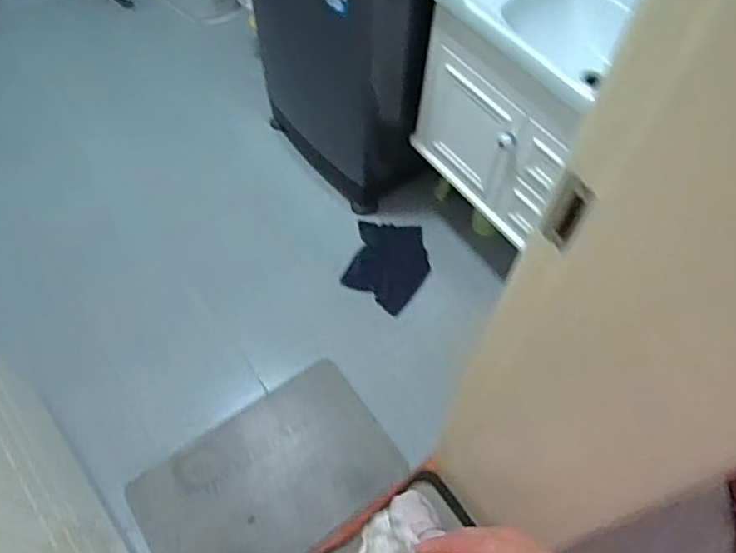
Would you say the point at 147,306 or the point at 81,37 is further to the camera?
the point at 81,37

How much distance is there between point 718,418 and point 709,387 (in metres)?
0.083

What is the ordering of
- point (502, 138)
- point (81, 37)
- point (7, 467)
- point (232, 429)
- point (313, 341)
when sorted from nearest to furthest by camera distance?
point (7, 467)
point (502, 138)
point (232, 429)
point (313, 341)
point (81, 37)

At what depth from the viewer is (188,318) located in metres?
1.677

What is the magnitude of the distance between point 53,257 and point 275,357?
0.792m

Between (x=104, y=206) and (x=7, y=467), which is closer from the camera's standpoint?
(x=7, y=467)

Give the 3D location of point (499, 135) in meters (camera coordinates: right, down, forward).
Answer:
(0.304, -0.325, 1.305)

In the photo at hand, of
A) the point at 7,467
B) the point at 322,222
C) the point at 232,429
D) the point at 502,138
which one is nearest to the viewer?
the point at 7,467

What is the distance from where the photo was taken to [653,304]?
5.123 feet

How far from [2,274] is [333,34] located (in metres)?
1.203

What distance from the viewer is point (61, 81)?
2.302 m

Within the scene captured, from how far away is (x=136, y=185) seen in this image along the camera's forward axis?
201.4 centimetres

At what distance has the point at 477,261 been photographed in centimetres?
171.0

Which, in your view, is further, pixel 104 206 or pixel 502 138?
pixel 104 206

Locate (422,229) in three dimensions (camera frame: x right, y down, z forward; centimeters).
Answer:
(17.6, -15.0, 182.0)

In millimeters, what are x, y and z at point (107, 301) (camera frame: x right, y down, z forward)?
(-763, 74, 1723)

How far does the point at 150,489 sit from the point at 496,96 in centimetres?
119.7

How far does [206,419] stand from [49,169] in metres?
1.143

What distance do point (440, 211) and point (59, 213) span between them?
124.6 centimetres

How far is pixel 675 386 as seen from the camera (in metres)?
1.598

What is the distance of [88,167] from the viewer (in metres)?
2.081

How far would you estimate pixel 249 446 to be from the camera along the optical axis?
1445mm

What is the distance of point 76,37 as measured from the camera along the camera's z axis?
8.012 feet
